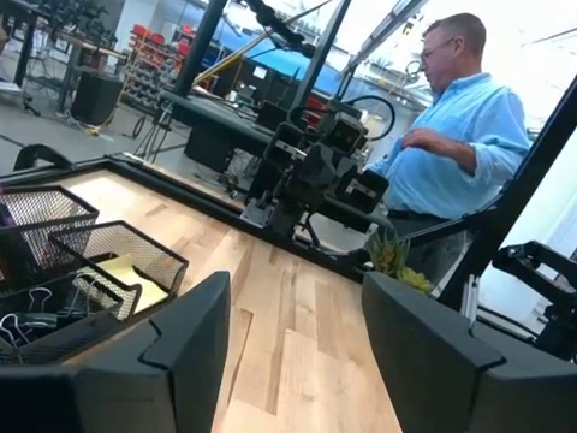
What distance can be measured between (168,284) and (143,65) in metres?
3.540

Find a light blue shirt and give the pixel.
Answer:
[452,131]

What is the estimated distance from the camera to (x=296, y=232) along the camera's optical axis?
2.287 ft

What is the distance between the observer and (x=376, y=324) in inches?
3.77

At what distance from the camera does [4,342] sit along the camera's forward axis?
23.6 cm

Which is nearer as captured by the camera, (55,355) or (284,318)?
(55,355)

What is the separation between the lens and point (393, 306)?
3.44 inches

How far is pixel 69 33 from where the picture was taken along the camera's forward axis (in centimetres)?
322.6

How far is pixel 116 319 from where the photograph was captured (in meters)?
0.300

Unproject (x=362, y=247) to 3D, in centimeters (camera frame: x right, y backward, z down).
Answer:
(13.5, -73.2, 5.7)

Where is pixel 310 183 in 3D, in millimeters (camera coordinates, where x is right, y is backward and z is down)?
(34, -616, -52)

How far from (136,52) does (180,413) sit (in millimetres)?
3878

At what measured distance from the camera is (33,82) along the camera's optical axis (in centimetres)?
335.6

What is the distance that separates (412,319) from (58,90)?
3987 millimetres

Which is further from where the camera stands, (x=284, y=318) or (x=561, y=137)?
(x=561, y=137)

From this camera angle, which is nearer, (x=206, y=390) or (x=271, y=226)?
(x=206, y=390)

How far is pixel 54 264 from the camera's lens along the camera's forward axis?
30.6cm

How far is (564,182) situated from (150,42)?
3.494 m
